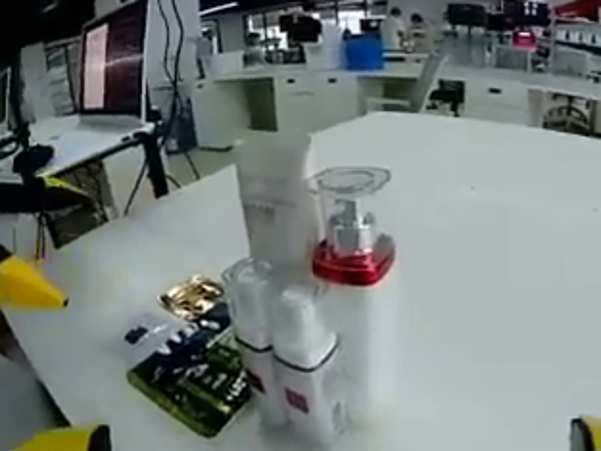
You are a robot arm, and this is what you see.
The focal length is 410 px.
What's the extra depth of point (507,33) beyond point (444,194)? (in mm) Roughly is fine. -> roughly 3450 millimeters
What's the extra depth of point (432,156) beyond point (108,317)? (in mm) Roughly is fine. -> roughly 381 millimeters
What's the extra depth of point (563,56) beyond point (283,319)? (in mm) Roughly is fine. -> roughly 3367 millimeters
distance from camera to point (275,331)? (in mm) Roughly is fine. -> roughly 201 millimeters
What is the true 3D distance from point (507,33) to point (563,56)? (in mm) Roughly is fine. -> roughly 771 millimeters
Point (432,156) and point (444,194): distance? (in mm) Roughly is fine. -> roughly 215 millimeters
